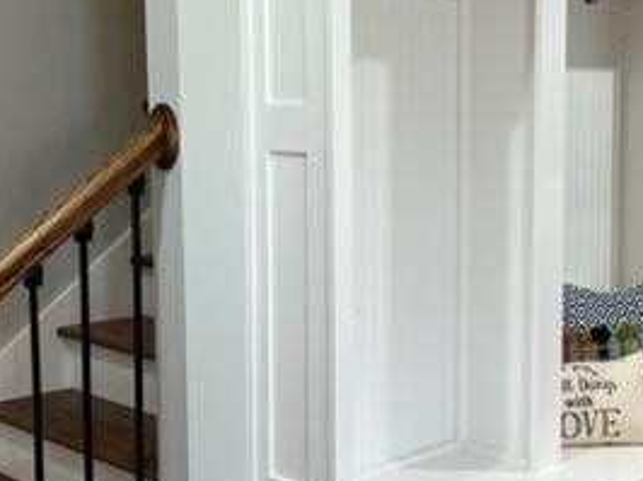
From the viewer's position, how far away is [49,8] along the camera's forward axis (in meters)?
3.38

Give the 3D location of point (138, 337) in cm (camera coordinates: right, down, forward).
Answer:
(-38, 20, 248)

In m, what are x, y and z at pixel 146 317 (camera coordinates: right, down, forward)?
(-0.50, 0.22, 3.42)

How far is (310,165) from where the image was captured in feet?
7.75

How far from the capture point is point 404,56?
276cm

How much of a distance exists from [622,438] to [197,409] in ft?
3.88

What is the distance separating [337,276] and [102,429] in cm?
97

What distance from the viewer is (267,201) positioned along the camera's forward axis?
2.49m

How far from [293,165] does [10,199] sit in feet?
4.09

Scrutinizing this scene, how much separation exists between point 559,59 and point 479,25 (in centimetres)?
24

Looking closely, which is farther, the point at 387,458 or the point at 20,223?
the point at 20,223

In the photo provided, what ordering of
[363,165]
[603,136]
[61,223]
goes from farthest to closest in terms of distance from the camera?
[603,136], [363,165], [61,223]

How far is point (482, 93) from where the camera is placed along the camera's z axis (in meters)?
2.82

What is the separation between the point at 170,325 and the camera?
2490 millimetres

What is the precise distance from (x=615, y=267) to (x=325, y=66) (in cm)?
148

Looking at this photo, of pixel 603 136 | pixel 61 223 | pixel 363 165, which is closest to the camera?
pixel 61 223

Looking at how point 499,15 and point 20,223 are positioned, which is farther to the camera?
point 20,223

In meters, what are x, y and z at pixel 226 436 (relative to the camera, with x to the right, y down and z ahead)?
(-0.20, 0.42, 2.54)

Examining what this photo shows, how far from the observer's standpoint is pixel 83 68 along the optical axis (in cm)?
347

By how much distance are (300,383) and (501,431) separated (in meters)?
0.68

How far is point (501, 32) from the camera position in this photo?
2761 millimetres

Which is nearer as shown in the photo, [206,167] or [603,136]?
[206,167]

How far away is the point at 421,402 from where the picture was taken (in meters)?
2.89
